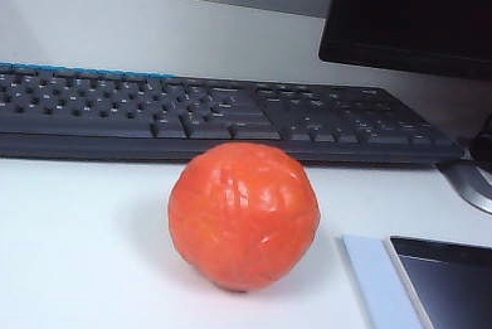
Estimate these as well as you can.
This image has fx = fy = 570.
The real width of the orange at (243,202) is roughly 70 millimetres.
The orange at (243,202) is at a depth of 258 millimetres.
